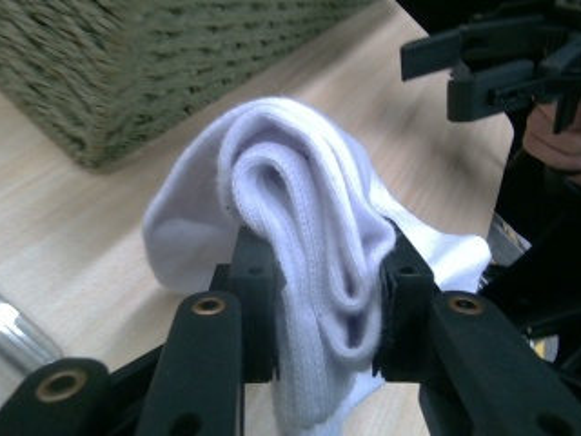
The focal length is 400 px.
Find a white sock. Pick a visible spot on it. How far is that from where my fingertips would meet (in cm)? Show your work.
Where the fingertips would meet: at (311, 244), depth ≈ 11.4 cm
White sock: at (273, 175), depth ≈ 9.0 cm
Forward = object depth - fingertip depth = 9.0 - 11.4 = -2.4 cm
Right of the fingertips ≈ -1.1 cm
Down from the fingertips ≈ -1.7 cm
Distance = √(forward² + right² + down²) = √((-2.4)² + (-1.1)² + (-1.7)²) = 3.1 cm
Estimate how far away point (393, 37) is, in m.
0.370
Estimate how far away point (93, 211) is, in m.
0.158
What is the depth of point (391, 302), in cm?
7.6
